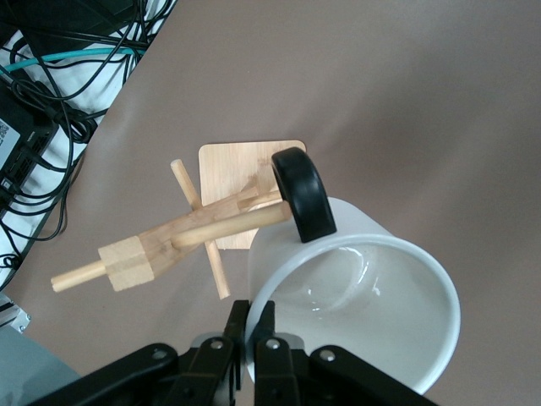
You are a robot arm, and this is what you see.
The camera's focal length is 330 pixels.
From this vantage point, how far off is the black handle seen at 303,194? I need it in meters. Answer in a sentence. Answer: The black handle seen at 303,194 appears at a camera distance of 0.137 m.
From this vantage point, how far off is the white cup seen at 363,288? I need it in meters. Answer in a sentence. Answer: The white cup seen at 363,288 appears at a camera distance of 0.218 m.
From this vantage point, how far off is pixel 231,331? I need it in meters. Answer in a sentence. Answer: Pixel 231,331 appears at a camera distance of 0.130 m.
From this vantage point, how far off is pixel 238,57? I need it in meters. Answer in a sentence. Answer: Pixel 238,57 appears at a camera distance of 0.478 m.
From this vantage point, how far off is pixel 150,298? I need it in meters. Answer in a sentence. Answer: Pixel 150,298 appears at a camera distance of 0.553 m.
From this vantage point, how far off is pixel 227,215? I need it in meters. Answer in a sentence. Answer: Pixel 227,215 appears at a camera distance of 0.319 m.
